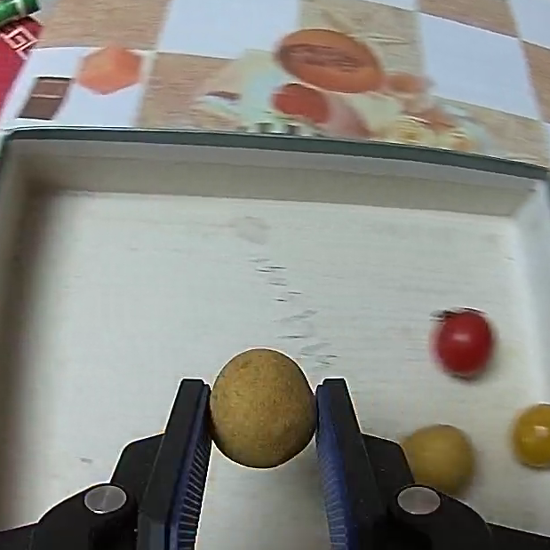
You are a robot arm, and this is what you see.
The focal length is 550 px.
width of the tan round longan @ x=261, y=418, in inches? Approximately 0.8 inches.
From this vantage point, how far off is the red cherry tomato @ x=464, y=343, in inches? 6.9 inches from the camera.
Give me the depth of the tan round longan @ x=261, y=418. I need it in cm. I'd say 10.5 centimetres.
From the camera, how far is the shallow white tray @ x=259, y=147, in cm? Maybe 18.8 centimetres.
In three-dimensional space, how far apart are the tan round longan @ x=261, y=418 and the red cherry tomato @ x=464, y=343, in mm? Estimated: 97 millimetres.
